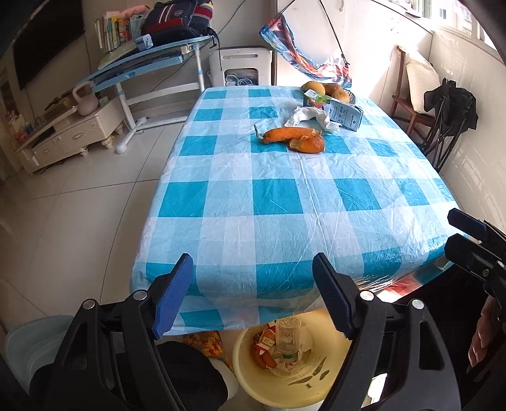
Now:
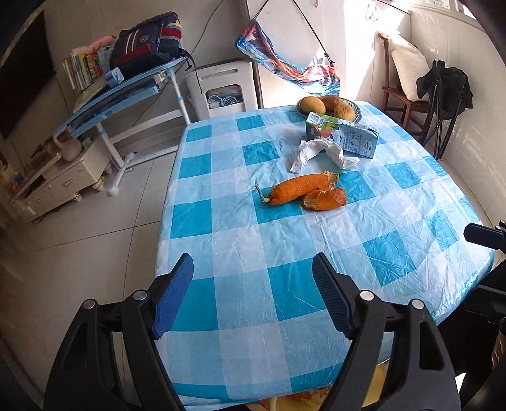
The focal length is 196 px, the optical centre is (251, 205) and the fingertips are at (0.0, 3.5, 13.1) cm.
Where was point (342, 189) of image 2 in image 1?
[321, 138]
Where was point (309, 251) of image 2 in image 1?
[288, 174]
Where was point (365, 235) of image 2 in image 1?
[336, 174]
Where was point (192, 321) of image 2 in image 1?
[182, 209]
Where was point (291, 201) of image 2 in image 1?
[280, 142]
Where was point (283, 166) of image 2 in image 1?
[279, 122]
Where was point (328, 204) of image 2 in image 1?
[308, 147]
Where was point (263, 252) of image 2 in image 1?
[251, 169]
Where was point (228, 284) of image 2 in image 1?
[218, 186]
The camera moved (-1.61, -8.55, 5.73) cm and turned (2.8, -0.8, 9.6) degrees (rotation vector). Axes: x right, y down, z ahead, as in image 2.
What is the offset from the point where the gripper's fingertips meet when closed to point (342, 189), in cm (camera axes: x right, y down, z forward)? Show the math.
Match in image 1: (321, 138)
Lens distortion: too large to triangulate
Depth ~ 21.4 cm
Right of the camera ~ 10.7 cm
Down from the camera ~ -1.9 cm
Offset = (right, down, depth) - fingertips = (10.7, -1.9, 21.4) - (0.0, 3.5, 13.1) = (10.7, -5.4, 8.3) cm
If I closed now, would that point be between the fingertips? no
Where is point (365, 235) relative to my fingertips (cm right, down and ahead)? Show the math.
Match in image 1: (336, 174)
Lens distortion: too large to triangulate
Depth ~ 19.7 cm
Right of the camera ~ 13.1 cm
Down from the camera ~ 3.5 cm
Offset = (right, down, depth) - fingertips = (13.1, 3.5, 19.7) - (0.0, 3.5, 13.1) = (13.1, 0.0, 6.6) cm
If I closed now, would that point be between the fingertips? no
